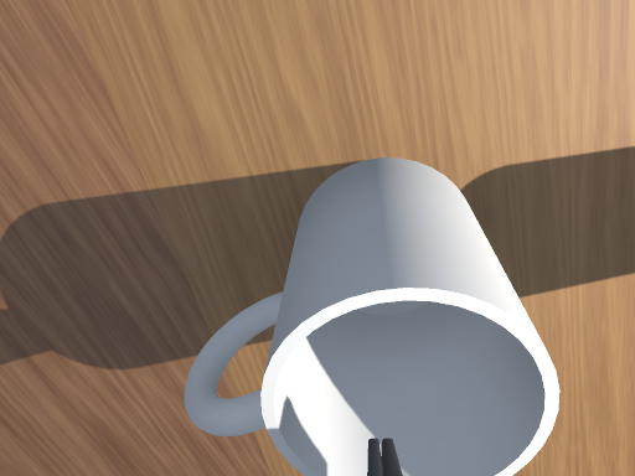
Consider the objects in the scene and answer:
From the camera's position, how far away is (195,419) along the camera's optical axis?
0.450ft

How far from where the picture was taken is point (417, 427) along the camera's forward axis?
0.143m

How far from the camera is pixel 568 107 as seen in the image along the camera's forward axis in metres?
0.158

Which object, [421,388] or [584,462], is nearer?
[421,388]

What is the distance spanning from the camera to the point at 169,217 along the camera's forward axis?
0.607 ft

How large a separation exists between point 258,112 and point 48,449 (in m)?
0.206

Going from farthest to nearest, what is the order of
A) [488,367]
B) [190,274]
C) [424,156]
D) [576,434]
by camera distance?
1. [576,434]
2. [190,274]
3. [424,156]
4. [488,367]

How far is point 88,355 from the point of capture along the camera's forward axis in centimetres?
21.9

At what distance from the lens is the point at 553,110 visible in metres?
0.159

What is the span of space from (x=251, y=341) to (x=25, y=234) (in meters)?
0.098

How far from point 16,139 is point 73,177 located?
0.023 meters

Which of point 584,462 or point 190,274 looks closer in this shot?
point 190,274

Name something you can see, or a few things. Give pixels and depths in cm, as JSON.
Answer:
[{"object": "mug", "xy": [388, 352], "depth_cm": 17.3}]

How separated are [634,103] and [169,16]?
14.9cm

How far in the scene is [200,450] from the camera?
0.795 ft

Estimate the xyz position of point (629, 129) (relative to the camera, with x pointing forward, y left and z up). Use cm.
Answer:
(16.0, -10.1, 3.5)

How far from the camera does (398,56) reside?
0.506ft

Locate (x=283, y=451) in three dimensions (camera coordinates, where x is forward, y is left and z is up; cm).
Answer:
(11.9, 0.8, -5.2)
